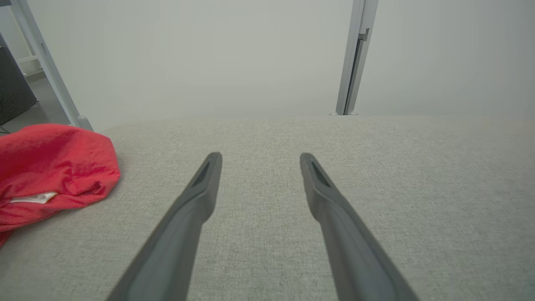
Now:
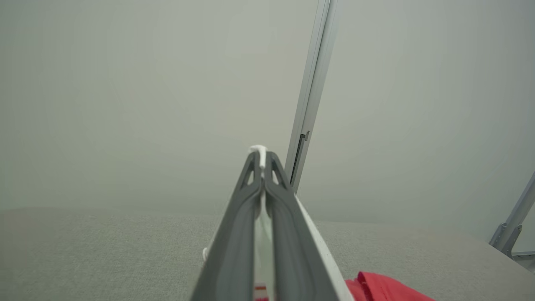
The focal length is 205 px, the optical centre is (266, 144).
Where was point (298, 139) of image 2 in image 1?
[356, 41]
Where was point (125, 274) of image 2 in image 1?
[219, 144]
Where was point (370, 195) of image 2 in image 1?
[440, 97]
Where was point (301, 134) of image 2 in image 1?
[360, 34]
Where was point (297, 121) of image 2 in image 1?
[354, 20]
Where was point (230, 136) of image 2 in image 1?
[282, 46]
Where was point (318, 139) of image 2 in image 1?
[380, 36]
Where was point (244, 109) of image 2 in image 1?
[295, 11]
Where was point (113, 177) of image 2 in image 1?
[183, 102]
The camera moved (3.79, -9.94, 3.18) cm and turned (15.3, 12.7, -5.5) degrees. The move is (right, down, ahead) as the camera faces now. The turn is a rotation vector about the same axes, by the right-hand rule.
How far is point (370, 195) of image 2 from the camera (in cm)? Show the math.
Same point in image 1: (440, 97)
Lens distortion: too large to triangulate
Depth ≈ 76.5 cm
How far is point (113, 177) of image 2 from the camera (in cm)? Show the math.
Same point in image 1: (183, 102)
Lens distortion: small
Corrected for the turn = (183, 102) rotated by (-15.3, -12.7, 5.5) degrees = (129, 145)
Parallax in y = 145 - 177 = -32 px
Pixels from centre = 145 - 144 = 1 px
Depth = (focal length * move down - pixels from centre * move ahead) / parallax = (205 * (-9.94) - 1 * 3.18) / (-32) = (-2037.7 - 3.18) / (-32) = -2040.88 / (-32) = 63.8 cm
